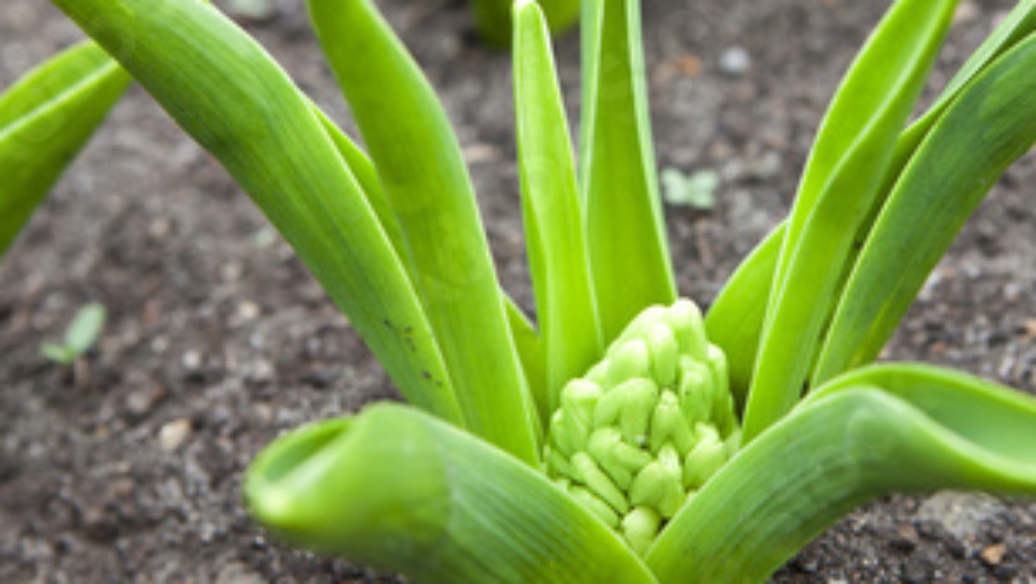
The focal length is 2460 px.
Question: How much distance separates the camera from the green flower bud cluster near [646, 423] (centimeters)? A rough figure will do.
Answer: About 36 centimeters from the camera.

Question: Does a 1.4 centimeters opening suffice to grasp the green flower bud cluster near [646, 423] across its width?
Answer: no

